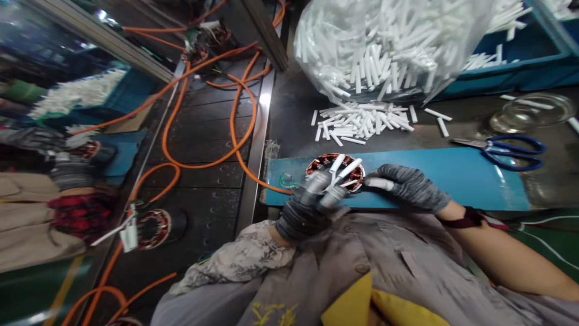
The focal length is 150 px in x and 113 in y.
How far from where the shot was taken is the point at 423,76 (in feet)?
0.832

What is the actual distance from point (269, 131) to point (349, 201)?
1.110 ft

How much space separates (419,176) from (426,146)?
0.145 m

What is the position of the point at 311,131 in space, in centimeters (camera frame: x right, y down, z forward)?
(6.1, -11.0, 40.9)

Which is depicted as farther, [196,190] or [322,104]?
[196,190]

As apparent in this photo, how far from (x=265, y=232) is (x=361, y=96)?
15.99 inches

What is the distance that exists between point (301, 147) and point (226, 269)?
34.3 cm

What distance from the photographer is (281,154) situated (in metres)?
0.423

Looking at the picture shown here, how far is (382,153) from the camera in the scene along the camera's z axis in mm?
326

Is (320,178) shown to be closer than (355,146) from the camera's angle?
Yes

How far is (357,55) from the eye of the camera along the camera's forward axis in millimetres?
273

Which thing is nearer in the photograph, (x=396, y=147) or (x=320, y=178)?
(x=320, y=178)

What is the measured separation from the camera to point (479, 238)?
0.186 m

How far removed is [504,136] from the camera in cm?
25.2

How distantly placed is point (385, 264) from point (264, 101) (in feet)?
1.968

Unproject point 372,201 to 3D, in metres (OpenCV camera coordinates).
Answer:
(0.180, 0.110, 0.312)

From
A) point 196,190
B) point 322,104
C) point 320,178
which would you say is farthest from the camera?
point 196,190

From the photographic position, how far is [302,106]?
1.482 feet

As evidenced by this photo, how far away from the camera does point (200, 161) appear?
54.6 cm

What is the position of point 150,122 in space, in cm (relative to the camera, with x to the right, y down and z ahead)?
(-55.1, -21.4, 71.4)

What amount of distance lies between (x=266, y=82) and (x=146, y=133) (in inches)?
21.38

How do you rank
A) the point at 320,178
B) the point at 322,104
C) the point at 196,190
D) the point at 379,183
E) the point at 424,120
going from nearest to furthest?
the point at 320,178, the point at 379,183, the point at 424,120, the point at 322,104, the point at 196,190

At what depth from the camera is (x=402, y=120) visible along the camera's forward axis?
0.322 m
